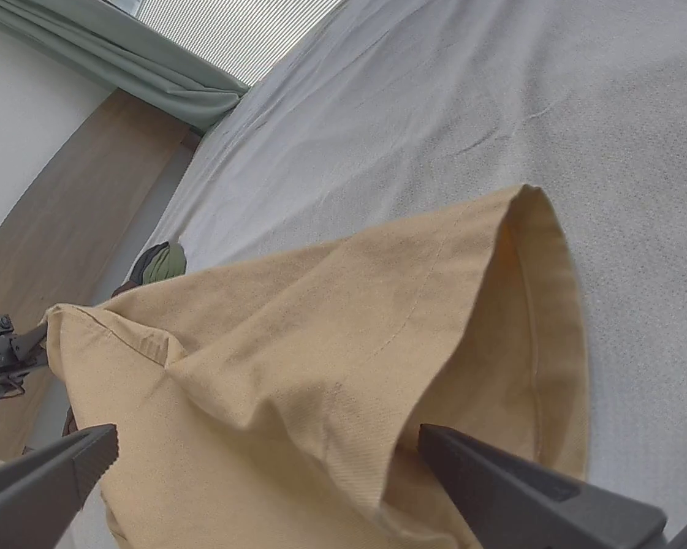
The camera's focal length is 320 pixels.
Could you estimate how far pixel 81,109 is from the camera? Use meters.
0.928 meters
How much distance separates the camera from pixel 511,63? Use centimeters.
18.3 centimeters
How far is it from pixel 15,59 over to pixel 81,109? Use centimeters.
43.5 centimeters
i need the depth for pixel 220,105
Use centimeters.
112.1 centimeters
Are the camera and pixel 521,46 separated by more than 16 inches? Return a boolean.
False
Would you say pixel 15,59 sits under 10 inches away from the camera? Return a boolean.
False
